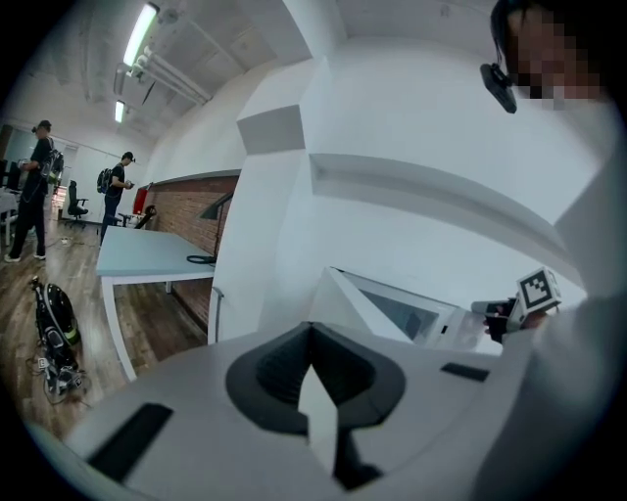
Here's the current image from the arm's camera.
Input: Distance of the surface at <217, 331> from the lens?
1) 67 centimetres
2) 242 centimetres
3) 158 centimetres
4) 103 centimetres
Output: 1)
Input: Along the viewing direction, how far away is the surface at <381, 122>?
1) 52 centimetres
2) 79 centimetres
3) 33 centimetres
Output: 1)
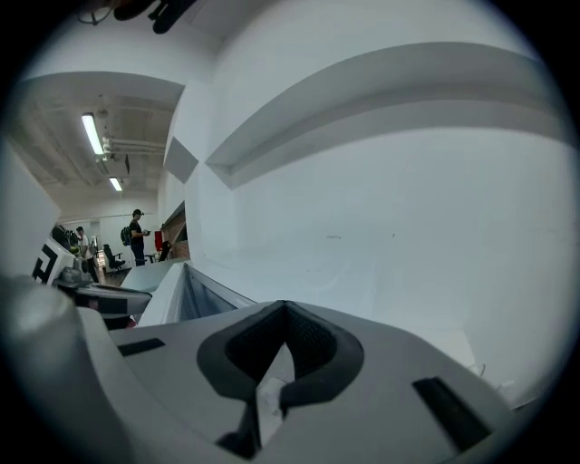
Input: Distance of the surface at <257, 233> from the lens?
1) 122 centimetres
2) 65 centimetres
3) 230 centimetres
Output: 2)
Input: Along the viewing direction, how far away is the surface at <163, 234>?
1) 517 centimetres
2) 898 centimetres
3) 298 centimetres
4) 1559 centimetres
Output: 3)
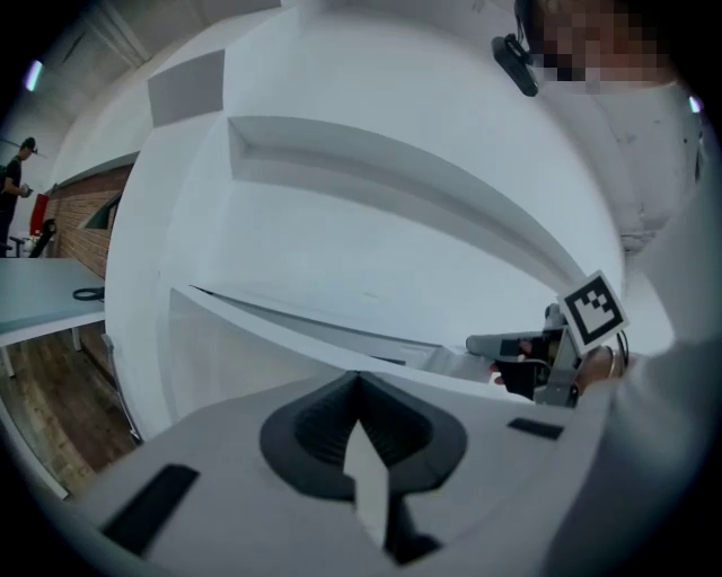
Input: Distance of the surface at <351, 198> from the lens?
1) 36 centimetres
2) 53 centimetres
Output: 2)
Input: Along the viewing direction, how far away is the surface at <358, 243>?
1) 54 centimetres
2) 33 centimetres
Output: 1)
